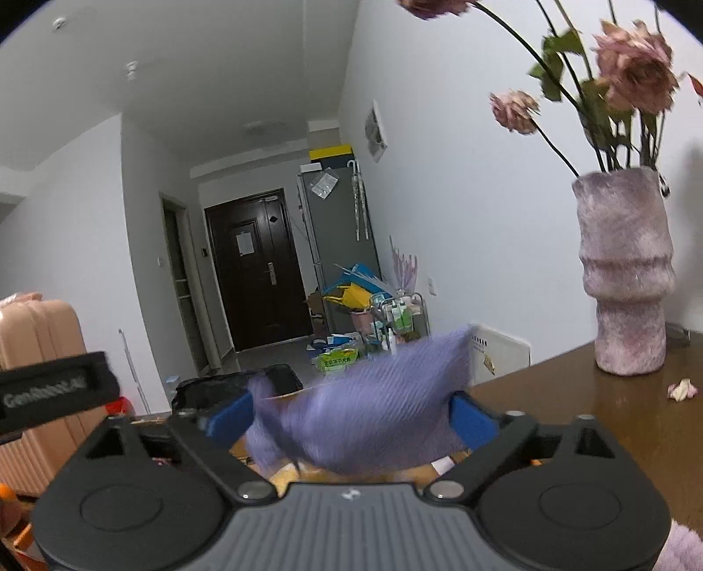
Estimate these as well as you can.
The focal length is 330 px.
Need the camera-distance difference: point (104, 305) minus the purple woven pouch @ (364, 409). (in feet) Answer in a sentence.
Depth difference is 6.6 feet.
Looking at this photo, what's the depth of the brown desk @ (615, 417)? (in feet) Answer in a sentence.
It's about 0.8 feet away.
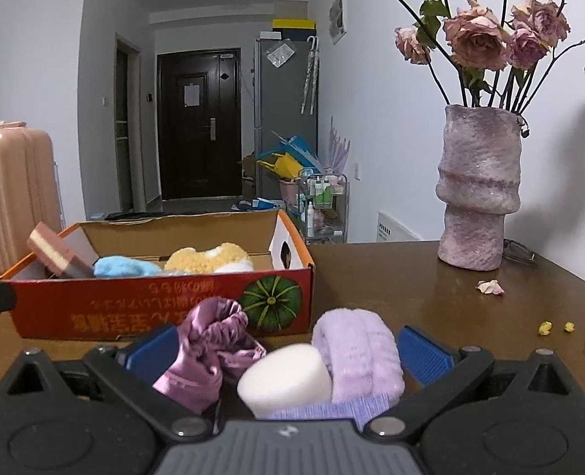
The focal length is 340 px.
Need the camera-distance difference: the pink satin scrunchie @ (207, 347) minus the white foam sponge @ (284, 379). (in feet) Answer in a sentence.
Depth difference is 0.1 feet.
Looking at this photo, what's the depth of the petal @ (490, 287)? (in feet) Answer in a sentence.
It's about 1.3 feet away.
